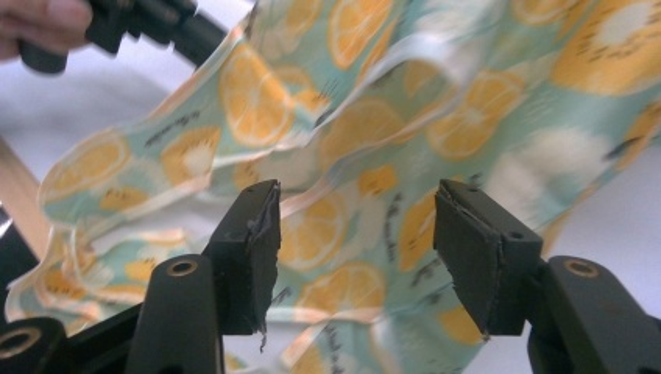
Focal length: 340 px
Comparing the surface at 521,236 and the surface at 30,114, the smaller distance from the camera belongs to the surface at 521,236.
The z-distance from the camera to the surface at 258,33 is 7.5 inches.
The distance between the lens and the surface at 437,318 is 5.0 inches.
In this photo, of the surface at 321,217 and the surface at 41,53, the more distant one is the surface at 41,53.
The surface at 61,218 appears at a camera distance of 8.1 inches.
